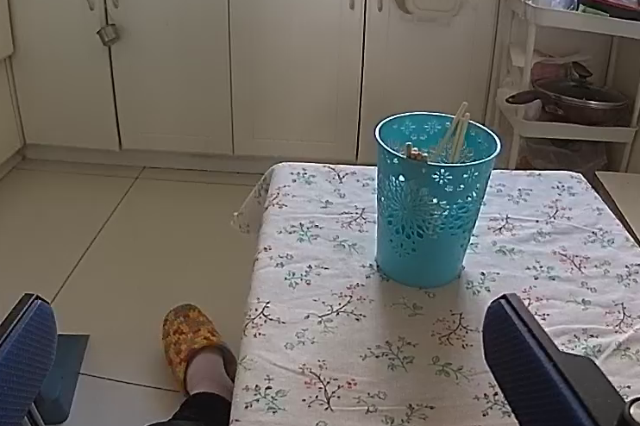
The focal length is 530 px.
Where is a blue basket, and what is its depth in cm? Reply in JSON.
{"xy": [425, 202], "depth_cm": 49.2}
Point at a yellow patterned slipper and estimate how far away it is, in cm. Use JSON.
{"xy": [191, 330], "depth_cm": 92.4}
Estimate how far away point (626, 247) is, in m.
0.570
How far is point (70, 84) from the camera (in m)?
1.551
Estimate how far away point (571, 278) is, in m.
0.534
